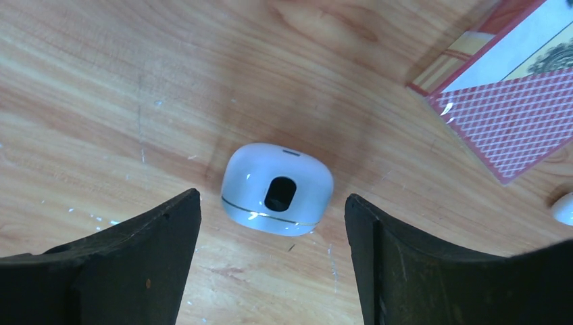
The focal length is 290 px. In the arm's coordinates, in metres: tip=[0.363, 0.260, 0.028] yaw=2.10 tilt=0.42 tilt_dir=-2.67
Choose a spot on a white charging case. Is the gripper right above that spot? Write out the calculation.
White charging case: at (277, 187)
Spot straight below the gripper: (272, 195)
Error right in the picture ≈ 0.003 m
Error up in the picture ≈ 0.012 m
Picture right, in the arm's axes = (cos(yaw), sin(yaw)) = (cos(2.10), sin(2.10)) = (-0.505, 0.863)
Picture up, in the arm's axes = (-sin(yaw), cos(yaw)) = (-0.863, -0.505)
Move = error right × picture right + error up × picture up = 0.003 × (-0.505, 0.863) + 0.012 × (-0.863, -0.505) = (-0.012, -0.003) m
Target = tip + move = (0.363, 0.260) + (-0.012, -0.003) = (0.351, 0.257) m
Length of the move = √((-0.012)² + (-0.003)²) = 0.012 m
Lined up (within 0.02 m)? 0.012 < 0.02, so yes
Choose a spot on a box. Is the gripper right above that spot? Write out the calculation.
Box: at (494, 86)
Spot straight below the gripper: (272, 195)
Error right in the picture ≈ 0.090 m
Error up in the picture ≈ 0.057 m
Picture right, in the arm's axes = (cos(yaw), sin(yaw)) = (cos(2.10), sin(2.10)) = (-0.505, 0.863)
Picture up, in the arm's axes = (-sin(yaw), cos(yaw)) = (-0.863, -0.505)
Move = error right × picture right + error up × picture up = 0.090 × (-0.505, 0.863) + 0.057 × (-0.863, -0.505) = (-0.095, 0.049) m
Target = tip + move = (0.363, 0.260) + (-0.095, 0.049) = (0.268, 0.309) m
Length of the move = √((-0.095)² + 0.049²) = 0.107 m
Lined up (within 0.02 m)? 0.107 ≥ 0.02, so no
